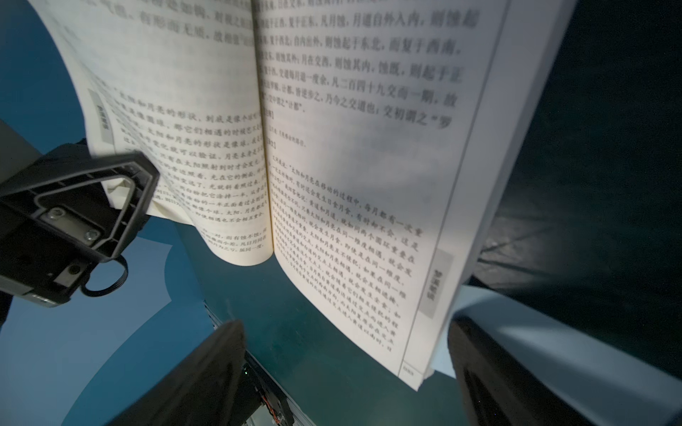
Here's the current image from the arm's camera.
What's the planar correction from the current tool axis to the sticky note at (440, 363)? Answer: Right by 4.0 cm, down by 2.0 cm
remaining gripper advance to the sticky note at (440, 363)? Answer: ~0.5 cm
